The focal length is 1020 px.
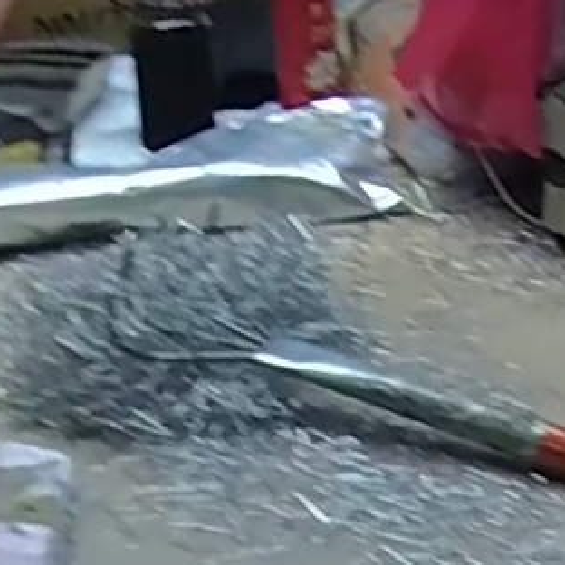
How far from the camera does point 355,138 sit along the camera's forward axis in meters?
0.948

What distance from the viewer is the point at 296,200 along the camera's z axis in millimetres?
894

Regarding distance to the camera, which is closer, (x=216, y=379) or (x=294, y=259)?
(x=216, y=379)

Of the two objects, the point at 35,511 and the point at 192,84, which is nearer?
the point at 35,511

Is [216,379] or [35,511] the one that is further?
[216,379]

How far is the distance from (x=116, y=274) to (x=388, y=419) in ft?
0.638

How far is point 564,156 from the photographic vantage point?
78.0 centimetres

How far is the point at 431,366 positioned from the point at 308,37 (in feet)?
1.519

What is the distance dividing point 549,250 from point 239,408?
1.088 feet

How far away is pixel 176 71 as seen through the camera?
3.458 ft

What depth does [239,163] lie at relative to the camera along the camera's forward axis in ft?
2.917

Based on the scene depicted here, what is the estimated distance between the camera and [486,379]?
26.65 inches

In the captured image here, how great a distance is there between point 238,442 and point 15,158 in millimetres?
429

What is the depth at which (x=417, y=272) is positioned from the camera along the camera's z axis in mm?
795

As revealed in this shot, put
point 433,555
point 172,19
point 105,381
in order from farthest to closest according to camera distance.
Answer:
point 172,19 → point 105,381 → point 433,555

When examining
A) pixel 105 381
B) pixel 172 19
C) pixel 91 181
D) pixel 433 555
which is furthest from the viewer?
pixel 172 19

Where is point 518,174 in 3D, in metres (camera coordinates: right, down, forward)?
(0.205, -0.093, 0.870)

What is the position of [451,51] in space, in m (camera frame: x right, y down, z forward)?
(0.144, -0.196, 0.853)

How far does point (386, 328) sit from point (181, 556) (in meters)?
0.231

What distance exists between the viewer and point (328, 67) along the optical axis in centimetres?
104.1

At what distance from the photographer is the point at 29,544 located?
0.541 metres

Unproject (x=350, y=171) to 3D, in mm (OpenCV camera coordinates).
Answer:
(60, -99, 902)

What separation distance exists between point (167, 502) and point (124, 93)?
2.252 feet
